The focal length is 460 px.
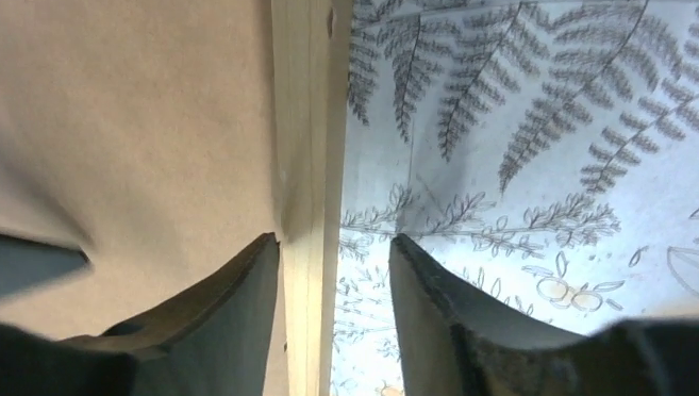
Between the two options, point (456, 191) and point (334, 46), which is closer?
point (334, 46)

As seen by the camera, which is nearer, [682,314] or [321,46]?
[321,46]

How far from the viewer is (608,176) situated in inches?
4.67

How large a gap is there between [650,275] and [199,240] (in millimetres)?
151

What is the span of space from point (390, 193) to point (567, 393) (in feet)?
0.35

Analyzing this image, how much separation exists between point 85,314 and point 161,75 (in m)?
0.19

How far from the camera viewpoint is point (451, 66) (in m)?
0.12

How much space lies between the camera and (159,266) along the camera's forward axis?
0.658 feet

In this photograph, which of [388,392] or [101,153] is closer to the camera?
[101,153]

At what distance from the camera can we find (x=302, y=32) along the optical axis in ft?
0.37

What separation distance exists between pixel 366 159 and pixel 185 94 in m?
0.06

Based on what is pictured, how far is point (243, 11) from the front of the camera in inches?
4.66

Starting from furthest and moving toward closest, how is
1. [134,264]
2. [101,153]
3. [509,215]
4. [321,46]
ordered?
1. [134,264]
2. [101,153]
3. [509,215]
4. [321,46]

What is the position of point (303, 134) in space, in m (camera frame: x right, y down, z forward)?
(-0.013, -0.018, 0.127)

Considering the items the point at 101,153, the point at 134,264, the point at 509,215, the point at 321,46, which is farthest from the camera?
the point at 134,264

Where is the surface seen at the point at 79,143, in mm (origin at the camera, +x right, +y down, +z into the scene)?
(-105, -21, 174)

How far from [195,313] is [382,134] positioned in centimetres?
7.5

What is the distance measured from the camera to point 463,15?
0.11m

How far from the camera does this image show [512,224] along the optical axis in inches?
5.39

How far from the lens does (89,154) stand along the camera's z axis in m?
0.18

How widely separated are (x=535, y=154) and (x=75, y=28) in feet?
0.48

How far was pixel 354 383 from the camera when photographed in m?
0.22

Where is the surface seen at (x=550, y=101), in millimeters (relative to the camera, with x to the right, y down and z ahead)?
(49, -23, 112)
